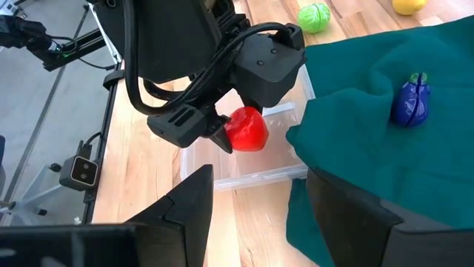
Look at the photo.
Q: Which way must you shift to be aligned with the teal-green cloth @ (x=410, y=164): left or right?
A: right
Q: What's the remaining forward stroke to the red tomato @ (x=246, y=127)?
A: About 17.8 centimeters.
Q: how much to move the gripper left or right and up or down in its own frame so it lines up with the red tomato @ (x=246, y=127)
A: Right 0.2 centimeters; down 3.6 centimeters.
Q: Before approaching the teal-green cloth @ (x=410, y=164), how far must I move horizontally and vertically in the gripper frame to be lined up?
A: Right 18.3 centimeters; down 6.6 centimeters.
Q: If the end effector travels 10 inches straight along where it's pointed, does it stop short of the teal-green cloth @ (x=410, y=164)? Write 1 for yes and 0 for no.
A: 0
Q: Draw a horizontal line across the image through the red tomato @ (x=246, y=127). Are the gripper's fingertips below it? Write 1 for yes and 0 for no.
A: 1.
